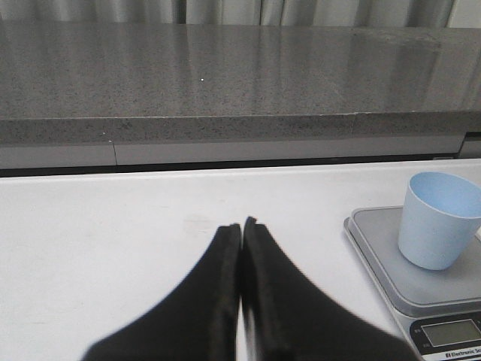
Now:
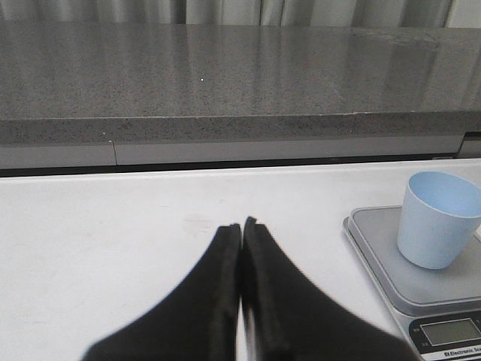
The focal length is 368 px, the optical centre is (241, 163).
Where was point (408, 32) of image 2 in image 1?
[408, 32]
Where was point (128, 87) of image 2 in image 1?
[128, 87]
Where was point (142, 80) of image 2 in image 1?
[142, 79]
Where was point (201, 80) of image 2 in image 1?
[202, 80]
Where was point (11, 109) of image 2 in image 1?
[11, 109]
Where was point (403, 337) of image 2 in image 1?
[403, 338]
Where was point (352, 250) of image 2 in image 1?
[352, 251]
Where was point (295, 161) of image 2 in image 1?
[296, 161]
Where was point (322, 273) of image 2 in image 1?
[322, 273]
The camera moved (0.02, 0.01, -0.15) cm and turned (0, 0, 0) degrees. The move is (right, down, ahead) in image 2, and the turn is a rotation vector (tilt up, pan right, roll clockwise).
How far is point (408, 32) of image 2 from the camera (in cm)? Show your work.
Same point in image 1: (408, 32)
Lens distortion: small
Without the rotation = (408, 32) rotated by (0, 0, 0) degrees = (408, 32)
Shift in x = 408 - 408 = 0 px, too small to triangulate
Estimated depth ≈ 107.2 cm
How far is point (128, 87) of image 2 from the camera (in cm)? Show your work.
Same point in image 1: (128, 87)
Lens distortion: small
Without the rotation = (128, 87) rotated by (0, 0, 0) degrees = (128, 87)
Shift in x = 128 - 128 = 0 px, too small to triangulate
Estimated depth ≈ 62.5 cm
